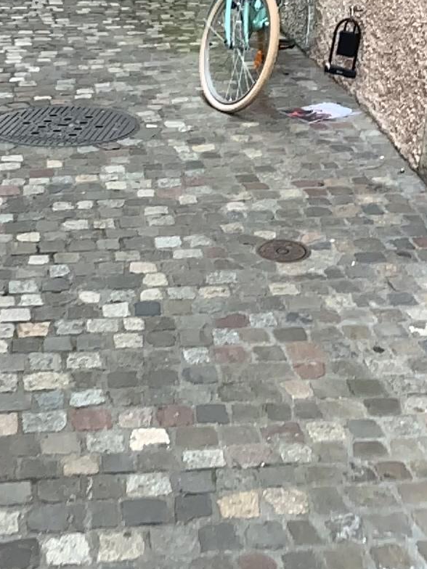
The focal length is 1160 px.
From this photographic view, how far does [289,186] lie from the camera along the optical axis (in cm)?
447

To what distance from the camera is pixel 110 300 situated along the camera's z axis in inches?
141

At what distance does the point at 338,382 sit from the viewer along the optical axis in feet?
10.4

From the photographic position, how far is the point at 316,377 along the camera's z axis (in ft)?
10.5

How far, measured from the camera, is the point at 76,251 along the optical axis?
3.90 m

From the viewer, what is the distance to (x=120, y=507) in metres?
2.62

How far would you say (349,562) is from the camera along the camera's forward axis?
2463 millimetres

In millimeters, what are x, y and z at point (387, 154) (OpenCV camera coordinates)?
(716, -540, 4795)

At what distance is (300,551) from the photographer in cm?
249

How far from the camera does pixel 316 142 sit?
193 inches
